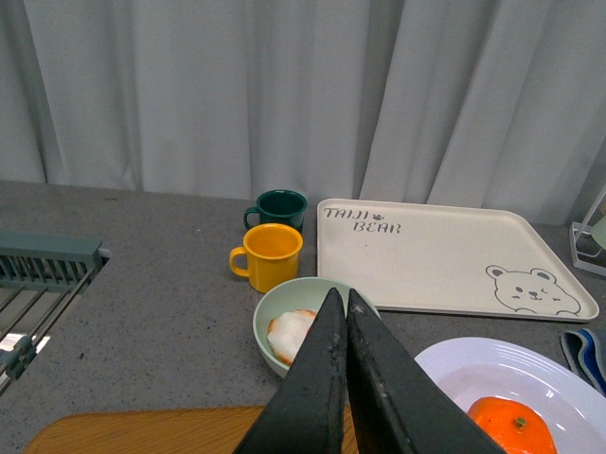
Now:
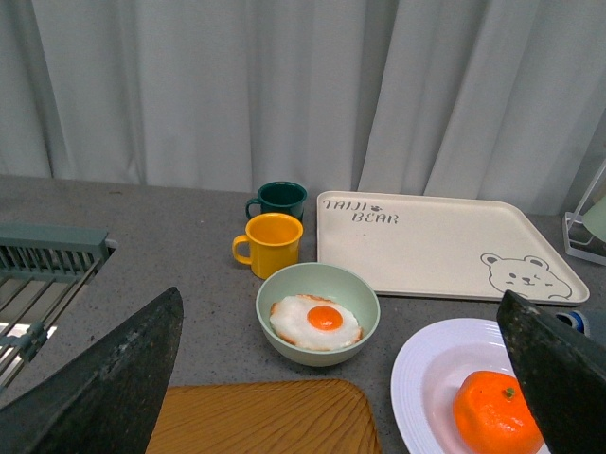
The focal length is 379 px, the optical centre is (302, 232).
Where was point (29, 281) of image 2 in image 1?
[21, 290]
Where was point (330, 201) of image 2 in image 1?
[331, 210]
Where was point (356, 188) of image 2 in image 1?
[357, 196]
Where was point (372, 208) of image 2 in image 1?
[374, 217]
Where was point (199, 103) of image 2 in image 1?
[197, 108]
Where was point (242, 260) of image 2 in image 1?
[240, 272]
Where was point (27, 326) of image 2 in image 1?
[18, 337]
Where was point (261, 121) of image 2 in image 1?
[261, 127]
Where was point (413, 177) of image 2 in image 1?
[416, 185]
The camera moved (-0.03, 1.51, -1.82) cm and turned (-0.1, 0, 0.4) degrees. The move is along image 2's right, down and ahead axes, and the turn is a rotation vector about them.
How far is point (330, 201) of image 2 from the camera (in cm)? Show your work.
Same point in image 1: (331, 210)
Lens distortion: small
With the camera's turn undone = (331, 210) rotated by (0.1, 0, -0.4) degrees = (331, 209)
Disparity in y = 209 − 201 = 8 px, too small to triangulate
Depth ≈ 71.1 cm
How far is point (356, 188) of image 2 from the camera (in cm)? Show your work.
Same point in image 1: (357, 196)
Lens distortion: small
With the camera's turn undone = (357, 196) rotated by (0.1, 0, -0.4) degrees = (357, 195)
Disparity in y = 195 − 188 = 7 px, too small to triangulate
Depth ≈ 72.9 cm
